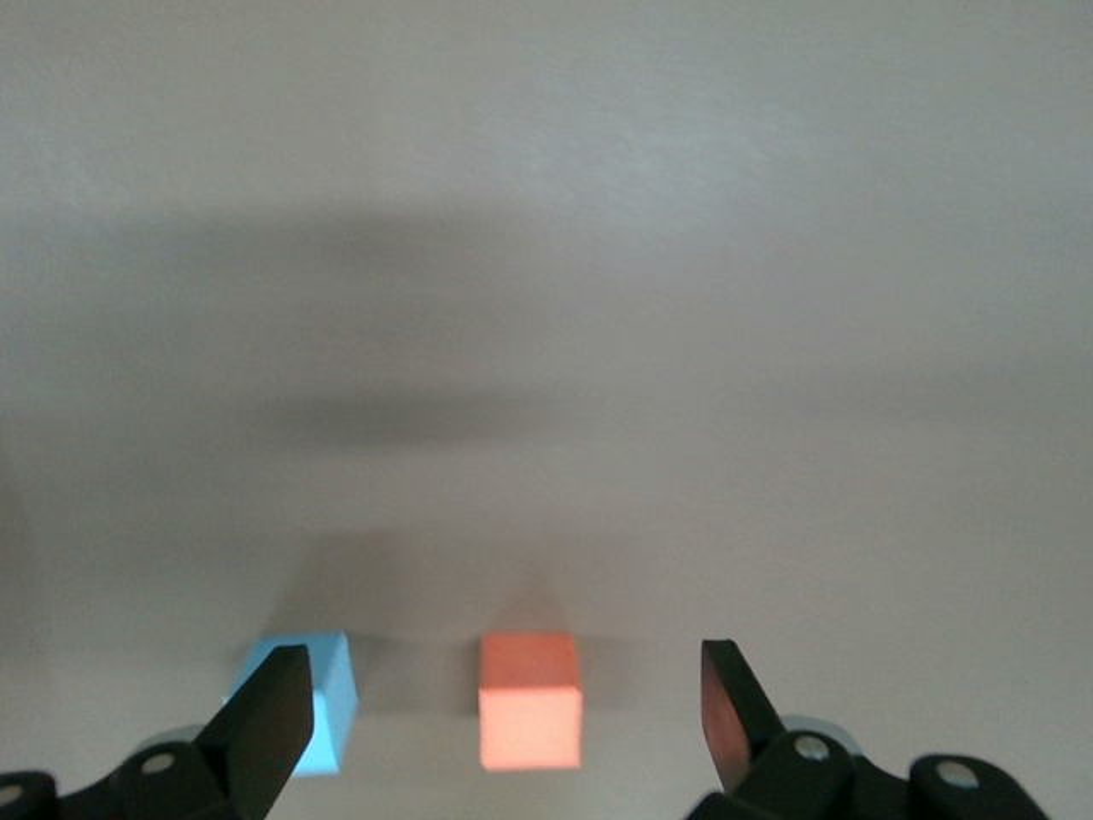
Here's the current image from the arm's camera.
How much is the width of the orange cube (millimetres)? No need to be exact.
64 millimetres wide.
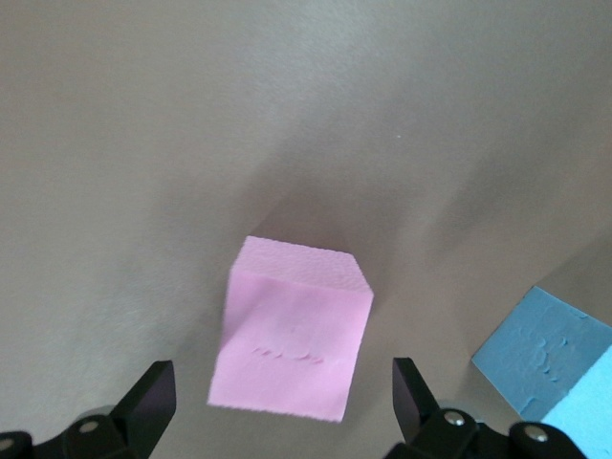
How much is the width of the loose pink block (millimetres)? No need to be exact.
59 millimetres wide.
